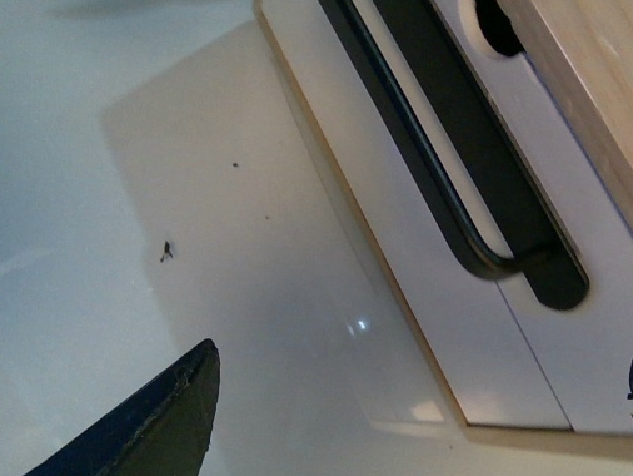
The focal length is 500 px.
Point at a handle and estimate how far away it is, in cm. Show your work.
Position in the image: (546, 258)
Edge pixels: (398, 148), (486, 99)
Size in the image = √((486 - 398)² + (148 - 99)²) = 101 px
True size ≈ 3.8 cm
Distance from the camera = focal length × true size / size in the image = 500 × 3.8 / 101 = 18.8 cm
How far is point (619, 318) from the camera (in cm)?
17.3
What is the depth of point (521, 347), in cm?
23.0
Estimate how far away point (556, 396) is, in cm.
22.0
